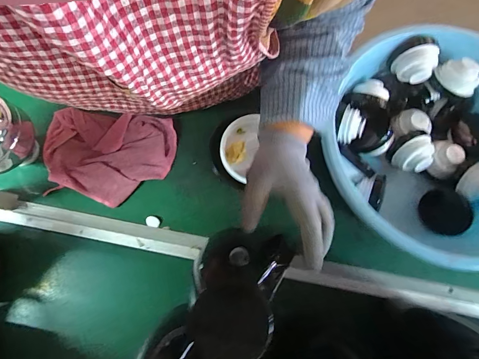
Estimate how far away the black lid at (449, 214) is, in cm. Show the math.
Edge pixels: (417, 211), (473, 211)
True span ~ 9.9 cm
Span in pixels = 473 - 417 = 56 px
Focal length ~ 290 px
Depth = focal length * true span / span in pixels = 290 * 9.9 / 56 = 51.3 cm
